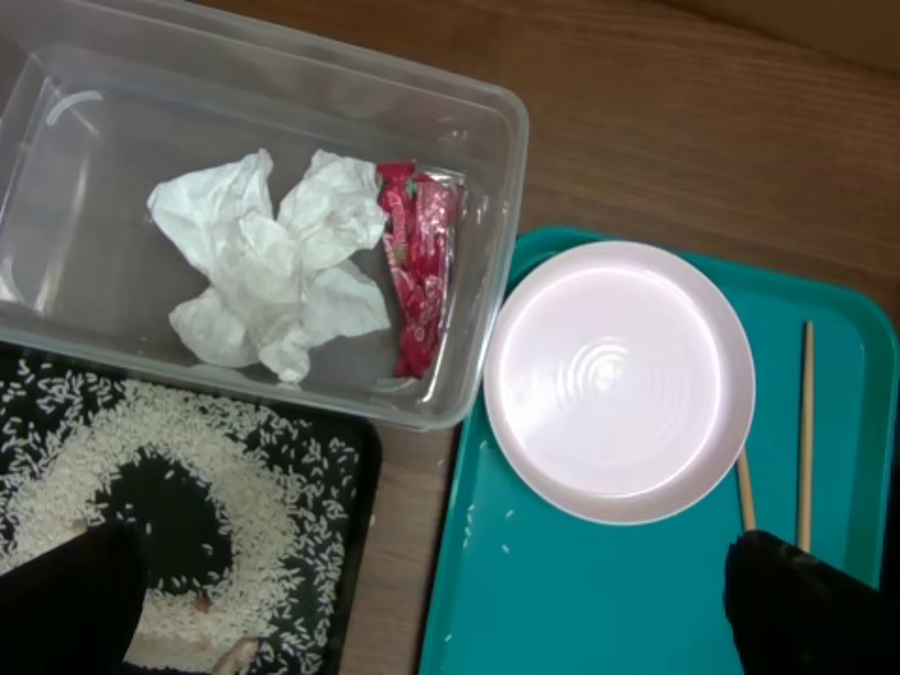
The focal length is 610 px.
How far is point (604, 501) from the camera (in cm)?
40.8
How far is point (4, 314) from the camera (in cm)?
37.2
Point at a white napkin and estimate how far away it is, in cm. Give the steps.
Position in the image: (284, 300)
Opposite edges: (256, 155), (299, 380)
Size in the image = sqrt((299 - 256)^2 + (380 - 155)^2) = 229 px
Real size ≈ 14.6 cm
Distance = focal length * real size / size in the image = 610 * 14.6 / 229 = 38.9 cm
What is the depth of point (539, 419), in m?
0.410
